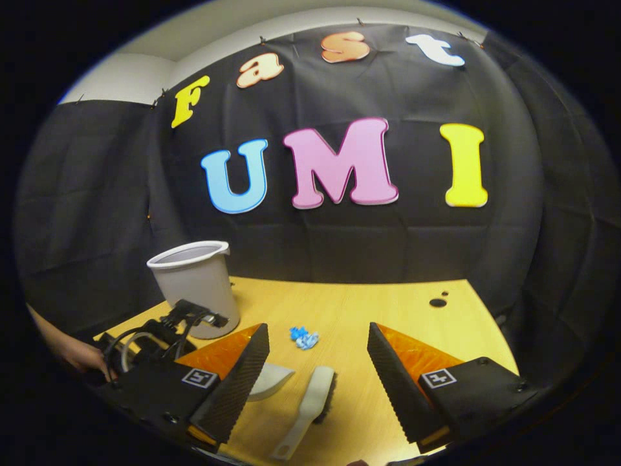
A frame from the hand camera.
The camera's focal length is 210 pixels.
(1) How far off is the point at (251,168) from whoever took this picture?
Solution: 700 mm
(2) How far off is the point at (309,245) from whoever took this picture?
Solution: 700 mm
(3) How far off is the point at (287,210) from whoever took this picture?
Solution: 694 mm
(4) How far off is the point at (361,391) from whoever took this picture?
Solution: 249 mm
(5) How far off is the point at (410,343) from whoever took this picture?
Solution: 99 mm
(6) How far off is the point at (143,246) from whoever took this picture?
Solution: 865 mm
